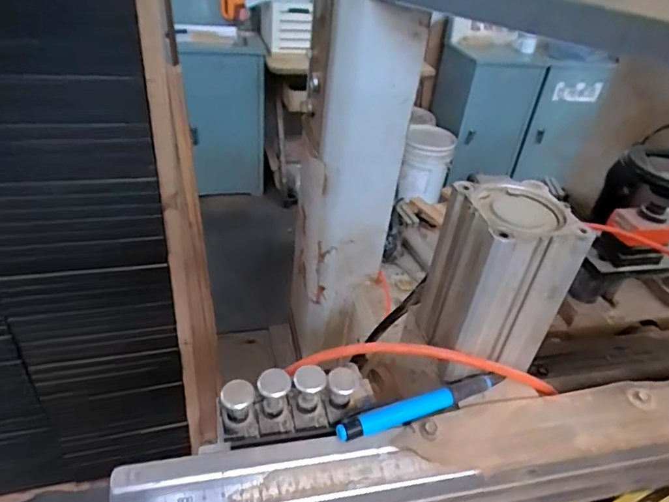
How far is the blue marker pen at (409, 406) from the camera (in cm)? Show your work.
Edges: (336, 434), (502, 379)
Physical size across the view ≈ 10.9 cm
Size in the image = √((502 − 336)² + (434 − 379)²) = 175 px
Focal length ≈ 500 px
Depth = focal length × physical size / size in the image = 500 × 10.9 / 175 = 31.1 cm
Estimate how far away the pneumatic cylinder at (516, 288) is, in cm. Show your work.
Edges: (537, 180), (486, 359)
Physical size across the view ≈ 12.1 cm
Size in the image = √((537 − 486)² + (359 − 180)²) = 186 px
Depth = focal length × physical size / size in the image = 500 × 12.1 / 186 = 32.5 cm
